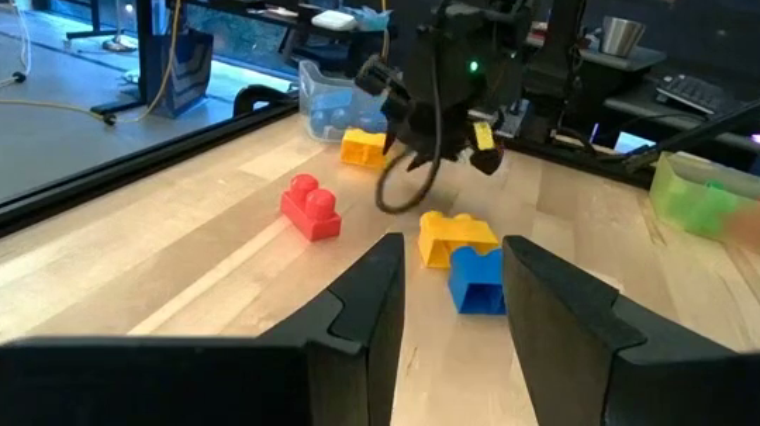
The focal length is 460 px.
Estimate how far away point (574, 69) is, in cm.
67.6
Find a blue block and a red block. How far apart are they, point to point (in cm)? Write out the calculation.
Blue block: at (476, 277), depth ≈ 35.9 cm
Red block: at (307, 201), depth ≈ 41.7 cm
Difference in the image plane ≈ 15.6 cm
Depth difference = 41.7 - 35.9 = 5.8 cm
Total distance = sqrt(difference in the image plane^2 + depth difference^2) = sqrt(15.6^2 + 5.8^2) = 16.6 cm
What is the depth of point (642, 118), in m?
0.95
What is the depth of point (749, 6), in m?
2.70
